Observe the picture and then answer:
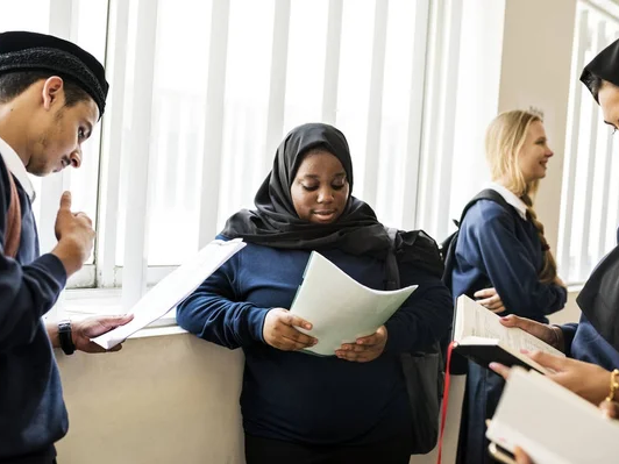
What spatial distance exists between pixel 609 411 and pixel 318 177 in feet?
3.34

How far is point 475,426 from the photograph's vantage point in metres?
2.32

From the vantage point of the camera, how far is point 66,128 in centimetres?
120

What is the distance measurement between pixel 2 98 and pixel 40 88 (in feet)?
0.22

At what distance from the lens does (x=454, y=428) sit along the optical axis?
2771 millimetres

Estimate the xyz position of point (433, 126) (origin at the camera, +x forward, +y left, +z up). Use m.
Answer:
(2.91, -0.56, 0.48)

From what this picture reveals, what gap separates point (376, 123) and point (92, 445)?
5.15 feet

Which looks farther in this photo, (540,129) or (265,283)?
(540,129)

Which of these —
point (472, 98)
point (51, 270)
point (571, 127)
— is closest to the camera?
point (51, 270)

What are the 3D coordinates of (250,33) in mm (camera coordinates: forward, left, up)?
(2156, 197, 667)

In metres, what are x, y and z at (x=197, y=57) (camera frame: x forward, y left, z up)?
(2.05, 0.36, 0.56)

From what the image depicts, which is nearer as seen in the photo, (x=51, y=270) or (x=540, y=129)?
(x=51, y=270)

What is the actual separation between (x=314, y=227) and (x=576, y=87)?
2675 millimetres

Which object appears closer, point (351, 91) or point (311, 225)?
point (311, 225)

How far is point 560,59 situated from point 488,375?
194 centimetres

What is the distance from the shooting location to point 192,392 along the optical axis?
70.4 inches

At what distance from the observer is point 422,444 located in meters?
1.91

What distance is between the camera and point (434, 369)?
203cm

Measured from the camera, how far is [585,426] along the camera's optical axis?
0.85 metres

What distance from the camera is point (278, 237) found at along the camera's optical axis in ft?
5.92

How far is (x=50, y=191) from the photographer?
5.31 feet

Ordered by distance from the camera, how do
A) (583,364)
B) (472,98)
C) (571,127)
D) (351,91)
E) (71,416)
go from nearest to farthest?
(583,364) → (71,416) → (351,91) → (472,98) → (571,127)

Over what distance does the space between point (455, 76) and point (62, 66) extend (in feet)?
6.90
